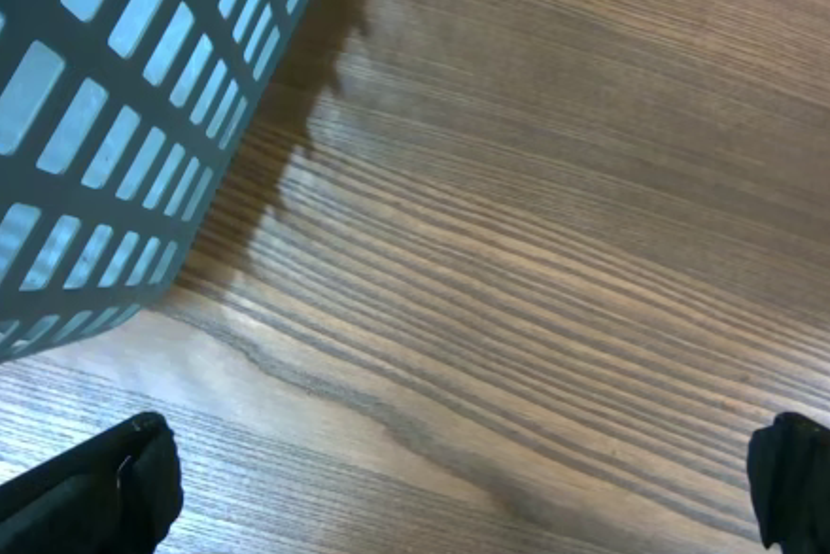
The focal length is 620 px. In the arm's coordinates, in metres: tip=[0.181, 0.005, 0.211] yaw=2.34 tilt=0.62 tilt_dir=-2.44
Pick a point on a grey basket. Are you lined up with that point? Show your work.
Grey basket: pixel (84, 8)
Going straight down, the gripper lands at: (450, 362)
Error right in the image ≈ -0.094 m
Error up in the image ≈ 0.094 m
Image right, in the arm's axes = (cos(yaw), sin(yaw)) = (cos(2.34), sin(2.34)) = (-0.696, 0.718)
Image up, in the arm's axes = (-sin(yaw), cos(yaw)) = (-0.718, -0.696)
Move = error right · image right + error up · image up = -0.094 · (-0.696, 0.718) + 0.094 · (-0.718, -0.696) = (-0.002, -0.133) m
New position = tip + move = (0.181, 0.005) + (-0.002, -0.133) = (0.179, -0.128) m
Distance to move = √((-0.002)² + (-0.133)²) = 0.133 m
Lined up (within 0.02 m)? 0.133 ≥ 0.02, so no
